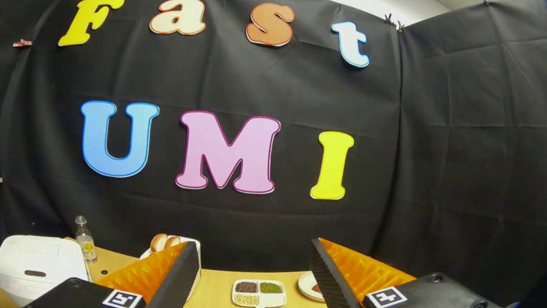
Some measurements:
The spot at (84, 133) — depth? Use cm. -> 63.2 cm
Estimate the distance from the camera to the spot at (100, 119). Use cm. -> 66.0 cm
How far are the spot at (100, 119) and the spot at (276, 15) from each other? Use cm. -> 89.5 cm
